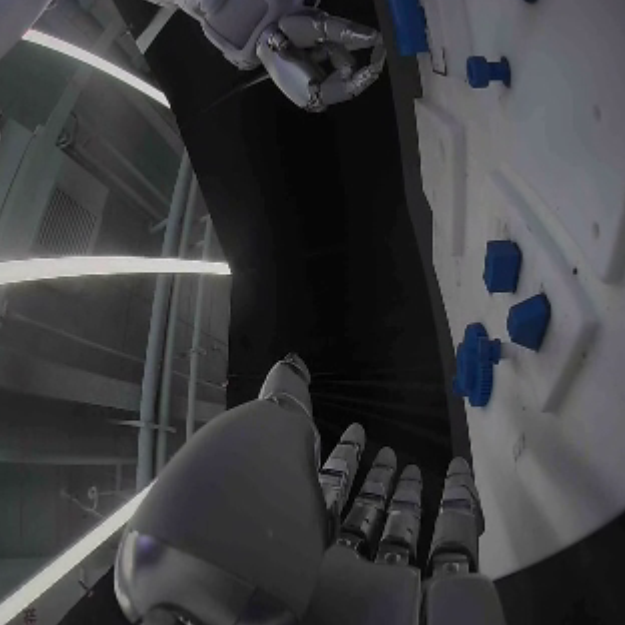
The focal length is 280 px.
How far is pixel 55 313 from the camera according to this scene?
1520 millimetres

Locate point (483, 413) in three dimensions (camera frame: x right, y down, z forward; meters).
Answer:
(0.130, 0.054, 0.180)

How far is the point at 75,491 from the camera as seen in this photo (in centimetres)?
151.9

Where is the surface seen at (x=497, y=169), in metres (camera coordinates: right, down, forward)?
(0.099, -0.064, 0.125)

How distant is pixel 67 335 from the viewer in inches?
62.20

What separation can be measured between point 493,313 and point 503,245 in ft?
0.196

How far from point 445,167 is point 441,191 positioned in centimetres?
2.7

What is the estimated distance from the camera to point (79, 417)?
1621 millimetres

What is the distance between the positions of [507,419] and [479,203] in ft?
0.362

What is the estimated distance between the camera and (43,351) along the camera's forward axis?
1393 millimetres

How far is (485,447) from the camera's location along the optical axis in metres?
0.172

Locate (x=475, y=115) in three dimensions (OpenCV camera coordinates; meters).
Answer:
(0.098, -0.098, 0.139)

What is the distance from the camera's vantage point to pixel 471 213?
0.185m

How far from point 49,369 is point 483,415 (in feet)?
7.820

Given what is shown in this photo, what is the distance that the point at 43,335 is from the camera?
1.407 metres

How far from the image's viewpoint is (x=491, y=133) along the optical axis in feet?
0.402
